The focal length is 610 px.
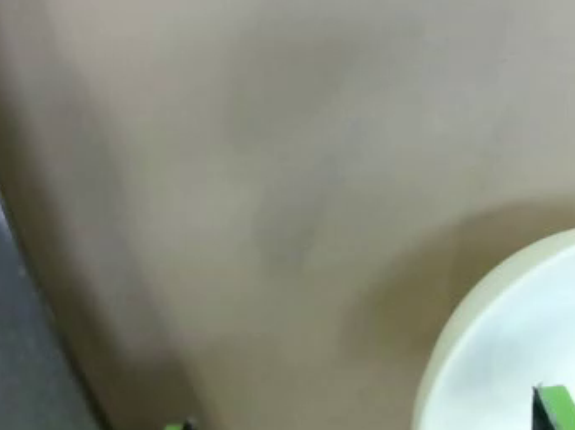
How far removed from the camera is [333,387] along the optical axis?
0.181 m

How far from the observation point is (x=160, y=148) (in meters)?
0.162

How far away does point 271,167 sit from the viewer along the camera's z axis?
0.165m

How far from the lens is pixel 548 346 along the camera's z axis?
6.03 inches

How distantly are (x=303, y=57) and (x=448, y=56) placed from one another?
0.040m

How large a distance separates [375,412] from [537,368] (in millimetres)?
54

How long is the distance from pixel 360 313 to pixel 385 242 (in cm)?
2.2

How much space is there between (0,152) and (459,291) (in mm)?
137

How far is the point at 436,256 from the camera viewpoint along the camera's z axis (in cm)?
17.3

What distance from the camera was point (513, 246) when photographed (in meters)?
0.174

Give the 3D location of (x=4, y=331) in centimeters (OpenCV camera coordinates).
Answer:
(-8.1, 3.4, 16.1)

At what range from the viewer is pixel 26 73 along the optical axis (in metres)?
0.152

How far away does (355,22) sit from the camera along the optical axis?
6.20 inches

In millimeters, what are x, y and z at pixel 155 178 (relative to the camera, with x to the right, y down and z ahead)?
(-36, -10, 163)

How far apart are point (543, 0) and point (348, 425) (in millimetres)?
143

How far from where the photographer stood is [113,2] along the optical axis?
0.151 metres

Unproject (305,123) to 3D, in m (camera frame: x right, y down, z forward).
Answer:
(0.005, -0.025, 0.163)
